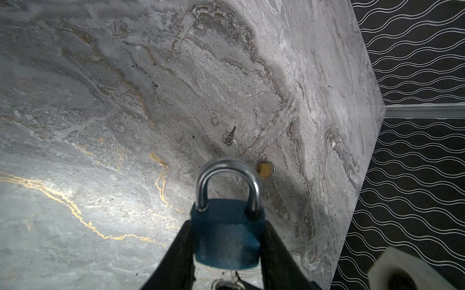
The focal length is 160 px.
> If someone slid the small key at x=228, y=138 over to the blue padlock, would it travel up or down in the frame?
down
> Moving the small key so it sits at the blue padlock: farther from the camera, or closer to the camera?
closer
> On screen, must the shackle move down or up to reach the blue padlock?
down
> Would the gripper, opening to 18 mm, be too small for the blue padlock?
yes
